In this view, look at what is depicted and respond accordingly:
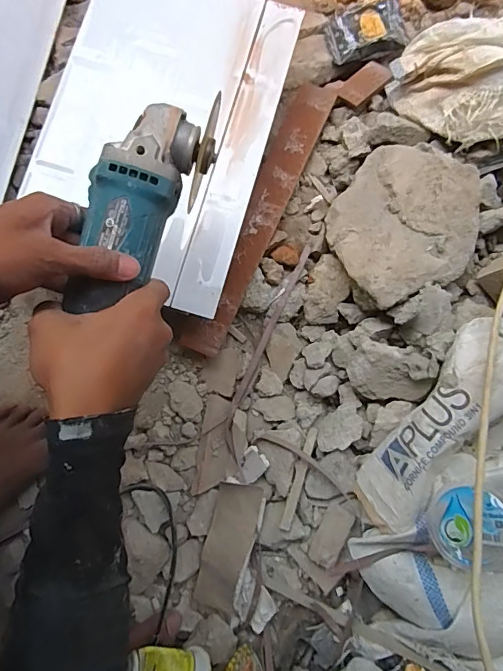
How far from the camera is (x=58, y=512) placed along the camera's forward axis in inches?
11.88

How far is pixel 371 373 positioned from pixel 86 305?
1.038 feet

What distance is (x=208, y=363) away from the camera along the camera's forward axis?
59.5cm

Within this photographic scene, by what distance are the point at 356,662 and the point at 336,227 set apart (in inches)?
19.27

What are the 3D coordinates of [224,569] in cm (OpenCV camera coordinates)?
(-3.3, 28.7, 54.4)

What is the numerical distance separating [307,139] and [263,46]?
0.121 m

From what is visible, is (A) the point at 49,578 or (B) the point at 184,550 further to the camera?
(B) the point at 184,550

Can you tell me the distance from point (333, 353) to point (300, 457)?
0.133 m

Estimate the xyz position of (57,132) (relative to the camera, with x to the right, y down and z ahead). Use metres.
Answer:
(-0.228, -0.239, 0.520)

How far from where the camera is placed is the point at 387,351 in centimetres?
49.0

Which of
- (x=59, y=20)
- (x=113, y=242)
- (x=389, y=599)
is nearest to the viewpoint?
(x=113, y=242)

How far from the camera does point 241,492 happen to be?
1.738 feet

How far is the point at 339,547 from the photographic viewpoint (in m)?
0.521

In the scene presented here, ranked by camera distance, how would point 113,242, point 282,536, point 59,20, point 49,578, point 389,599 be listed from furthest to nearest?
point 59,20 > point 282,536 > point 389,599 > point 113,242 > point 49,578

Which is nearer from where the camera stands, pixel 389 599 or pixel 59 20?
pixel 389 599

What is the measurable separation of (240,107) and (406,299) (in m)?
0.299

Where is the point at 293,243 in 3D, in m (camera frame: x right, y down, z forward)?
(0.055, -0.120, 0.577)

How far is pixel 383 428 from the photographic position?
507mm

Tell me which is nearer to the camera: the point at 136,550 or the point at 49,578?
the point at 49,578

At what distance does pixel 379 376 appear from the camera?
0.502 metres

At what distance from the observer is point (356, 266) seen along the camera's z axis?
51.6 cm

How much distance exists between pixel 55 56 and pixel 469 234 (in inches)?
23.75

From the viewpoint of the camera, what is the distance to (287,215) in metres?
0.598
